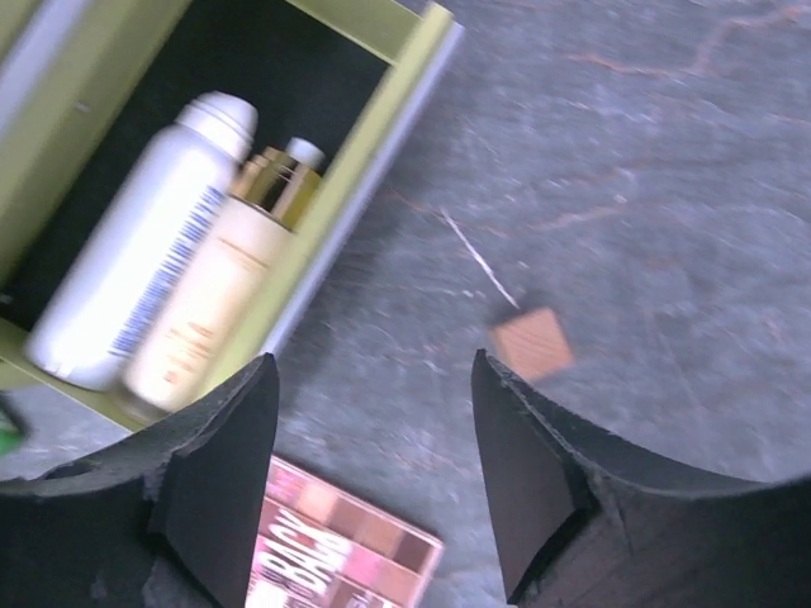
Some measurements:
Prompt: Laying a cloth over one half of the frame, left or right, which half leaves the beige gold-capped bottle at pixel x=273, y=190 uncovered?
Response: right

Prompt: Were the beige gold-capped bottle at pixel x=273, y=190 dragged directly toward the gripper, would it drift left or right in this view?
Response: right

